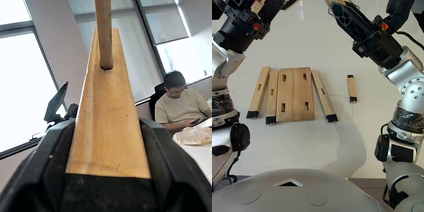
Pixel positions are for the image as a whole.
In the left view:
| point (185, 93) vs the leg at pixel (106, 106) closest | The leg at pixel (106, 106) |
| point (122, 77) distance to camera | 104 mm |
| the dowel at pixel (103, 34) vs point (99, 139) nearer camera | Point (99, 139) |
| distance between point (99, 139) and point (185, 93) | 1464 mm |
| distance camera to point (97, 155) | 69 mm |
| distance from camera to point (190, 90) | 1300 mm |
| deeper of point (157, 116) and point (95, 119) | Point (157, 116) |
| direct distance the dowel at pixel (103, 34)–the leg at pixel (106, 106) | 49 mm |
